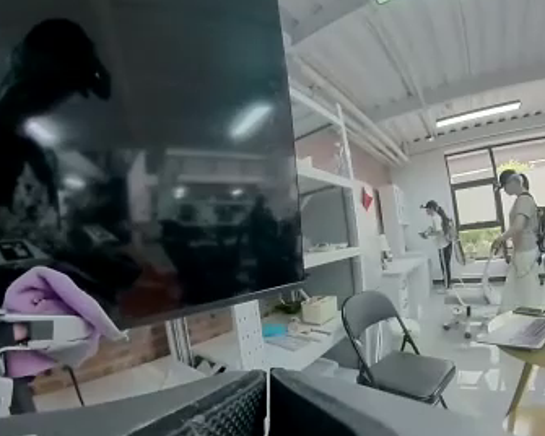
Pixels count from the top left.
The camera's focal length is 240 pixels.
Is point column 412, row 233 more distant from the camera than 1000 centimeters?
No
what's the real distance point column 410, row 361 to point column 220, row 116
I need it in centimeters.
Approximately 151.2 centimeters
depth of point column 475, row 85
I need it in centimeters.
Approximately 266.2 centimeters
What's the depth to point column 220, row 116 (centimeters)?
Approximately 41.2 centimeters
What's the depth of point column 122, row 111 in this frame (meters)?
Approximately 0.315 meters
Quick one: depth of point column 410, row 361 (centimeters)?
Approximately 114.7 centimeters
